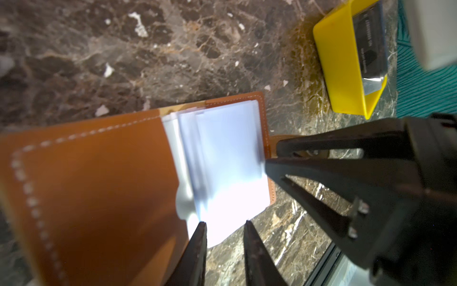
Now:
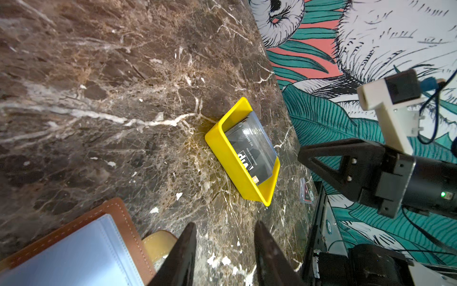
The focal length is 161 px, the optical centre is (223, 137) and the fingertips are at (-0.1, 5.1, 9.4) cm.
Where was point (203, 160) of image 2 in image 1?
[307, 56]
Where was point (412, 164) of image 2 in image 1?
out of view
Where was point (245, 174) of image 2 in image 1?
[357, 77]
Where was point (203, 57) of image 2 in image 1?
out of view
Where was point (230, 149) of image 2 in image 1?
[353, 41]
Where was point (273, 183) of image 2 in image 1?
[377, 97]
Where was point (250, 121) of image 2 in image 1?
[376, 13]
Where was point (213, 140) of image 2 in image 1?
[325, 31]
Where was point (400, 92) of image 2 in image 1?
out of view
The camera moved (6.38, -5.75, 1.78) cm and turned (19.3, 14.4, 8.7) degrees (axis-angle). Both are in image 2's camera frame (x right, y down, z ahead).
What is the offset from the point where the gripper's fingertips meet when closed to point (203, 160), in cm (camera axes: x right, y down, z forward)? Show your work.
In image 1: (307, 56)
Lens distortion: small, but non-square pixels can throw off triangulation
Depth ≈ 21.0 cm
Right of the camera ≈ -2.7 cm
Down from the camera ≈ 2.8 cm
From the fingertips = (right, down, depth) − fingertips = (-2.7, 2.8, 21.0) − (-0.1, 5.1, 9.4) = (-2.6, -2.3, 11.6) cm
Between the fingers? no
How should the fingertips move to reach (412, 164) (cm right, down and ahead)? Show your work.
In image 1: out of view, so can't triangulate
Depth ≈ 15.6 cm
Right of the camera ≈ 18.4 cm
Down from the camera ≈ 2.4 cm
From the fingertips = (right, down, depth) − fingertips = (18.4, 2.4, 15.6) − (-0.1, 5.1, 9.4) = (18.5, -2.7, 6.2) cm
Between the fingers? no
